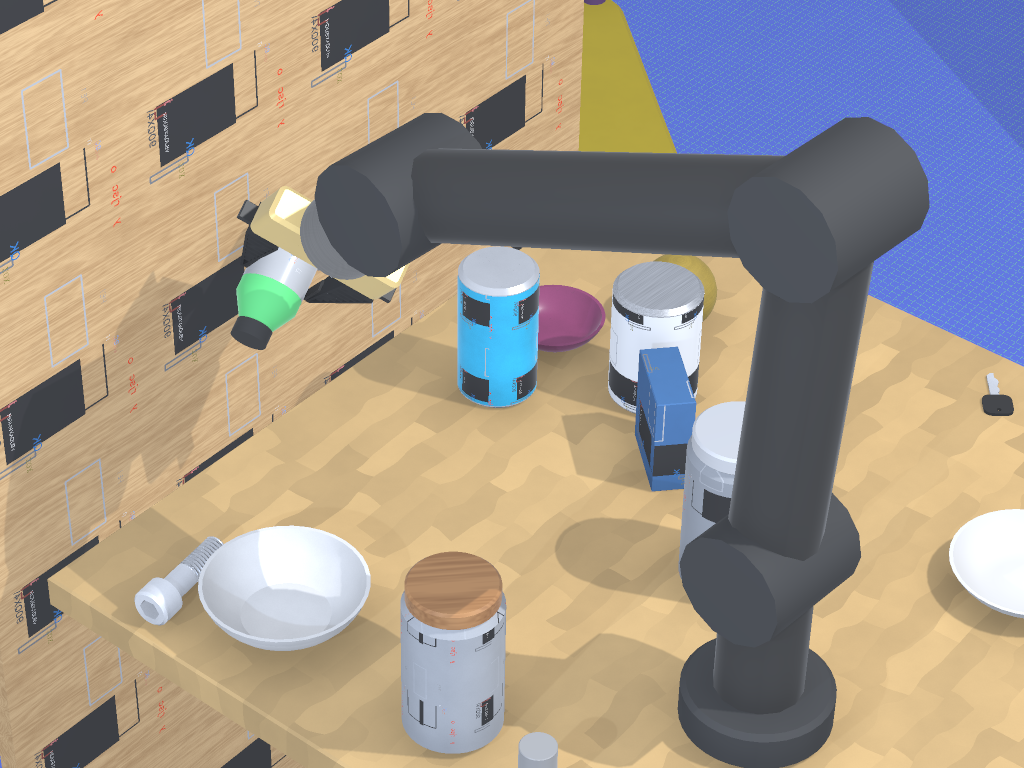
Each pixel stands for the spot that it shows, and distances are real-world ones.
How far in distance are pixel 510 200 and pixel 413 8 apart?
0.492 m

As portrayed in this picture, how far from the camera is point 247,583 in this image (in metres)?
2.085

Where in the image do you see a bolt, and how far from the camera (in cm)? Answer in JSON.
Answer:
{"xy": [176, 584], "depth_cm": 206.2}

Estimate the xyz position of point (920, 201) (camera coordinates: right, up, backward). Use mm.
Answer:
(252, 113, -1700)

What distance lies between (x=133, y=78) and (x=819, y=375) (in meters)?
0.592

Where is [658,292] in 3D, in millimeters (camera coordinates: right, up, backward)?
(118, 74, -2214)

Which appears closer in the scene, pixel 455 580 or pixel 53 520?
pixel 455 580

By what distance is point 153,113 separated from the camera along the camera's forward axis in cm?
206.3

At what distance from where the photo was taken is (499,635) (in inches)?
75.13

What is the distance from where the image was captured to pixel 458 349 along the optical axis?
226.0 cm

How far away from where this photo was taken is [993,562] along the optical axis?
212.4 centimetres

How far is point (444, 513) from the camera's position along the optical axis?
2.165 m

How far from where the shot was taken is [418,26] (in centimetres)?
228.6

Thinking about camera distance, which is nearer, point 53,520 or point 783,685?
point 783,685

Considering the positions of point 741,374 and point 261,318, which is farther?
point 741,374

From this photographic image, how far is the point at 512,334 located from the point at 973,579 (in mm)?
416

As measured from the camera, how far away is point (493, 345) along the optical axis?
2225 mm

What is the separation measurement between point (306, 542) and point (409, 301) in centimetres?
40.7

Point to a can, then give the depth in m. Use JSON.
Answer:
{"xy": [497, 326], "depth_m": 2.213}
